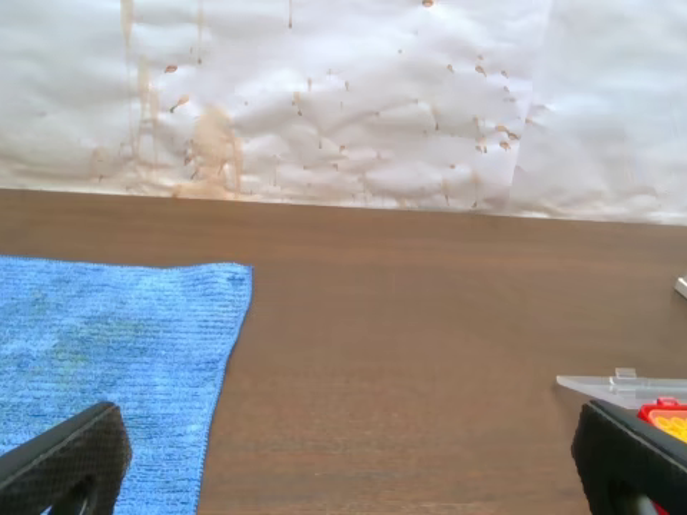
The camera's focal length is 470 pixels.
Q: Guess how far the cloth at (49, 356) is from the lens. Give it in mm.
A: Roughly 338 mm
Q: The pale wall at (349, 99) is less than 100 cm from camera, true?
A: Yes
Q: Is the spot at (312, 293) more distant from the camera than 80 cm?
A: No
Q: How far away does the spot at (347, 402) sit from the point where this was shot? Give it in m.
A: Roughly 0.327 m
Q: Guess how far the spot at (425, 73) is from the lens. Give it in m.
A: Roughly 0.562 m
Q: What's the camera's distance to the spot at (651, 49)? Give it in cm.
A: Roughly 56.4 cm
